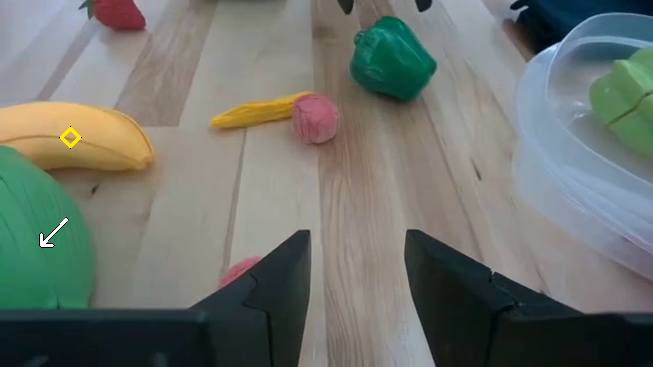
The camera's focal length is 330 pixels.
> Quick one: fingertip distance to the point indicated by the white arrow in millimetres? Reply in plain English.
Around 116 millimeters to the point indicated by the white arrow.
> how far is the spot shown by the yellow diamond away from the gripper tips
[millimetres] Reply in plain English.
Around 155 millimeters to the spot shown by the yellow diamond.
